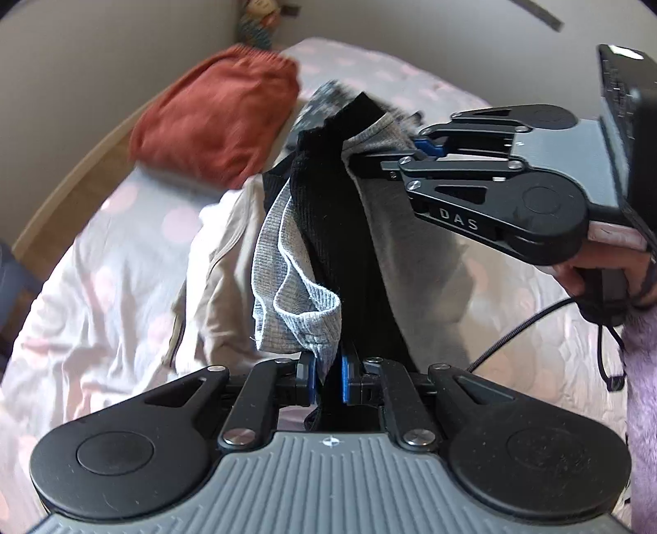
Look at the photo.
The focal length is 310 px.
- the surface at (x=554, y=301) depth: 60 cm.
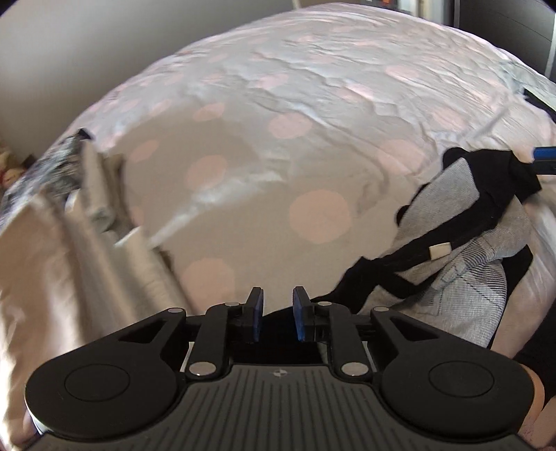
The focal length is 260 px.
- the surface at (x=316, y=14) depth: 79 cm.
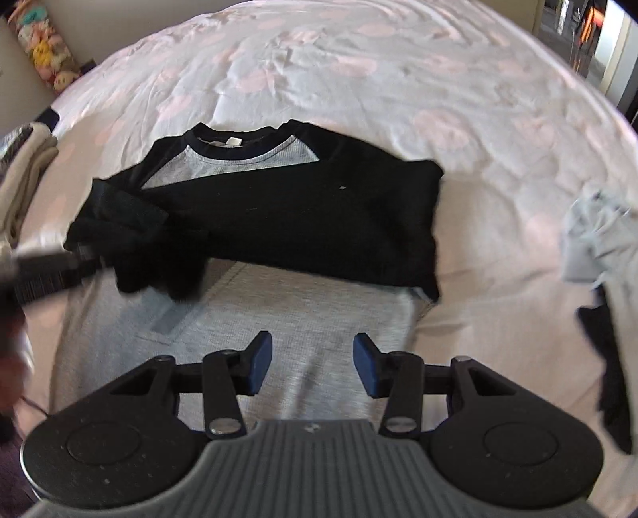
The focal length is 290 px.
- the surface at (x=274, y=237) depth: 26 cm.
